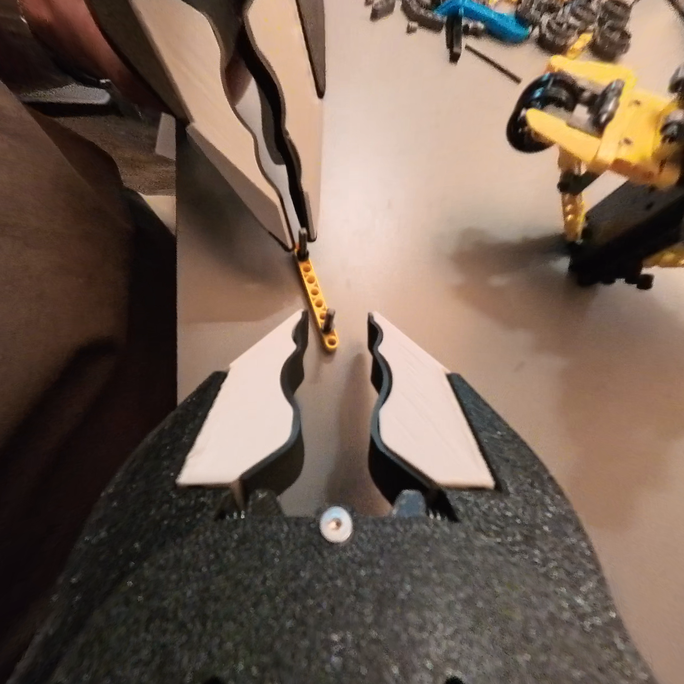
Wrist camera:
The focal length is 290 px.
Operator: Which object, the spot at pixel x=31, y=274 or the spot at pixel x=540, y=293, has more distance to the camera?
Robot: spot at pixel x=540, y=293
Operator: Which object, the spot at pixel x=122, y=122 or the spot at pixel x=440, y=286, has more distance to the camera?
Robot: spot at pixel x=122, y=122
Operator: Which object, the spot at pixel x=456, y=63 or the spot at pixel x=662, y=422, has more distance to the camera?
Robot: spot at pixel x=456, y=63
Operator: Distance of the spot at pixel x=31, y=274 relative to the spot at pixel x=662, y=422 (metres)?
Robot: 0.343
Operator: Distance from the spot at pixel x=540, y=293 to the spot at pixel x=468, y=85 (metres)?
Robot: 0.210
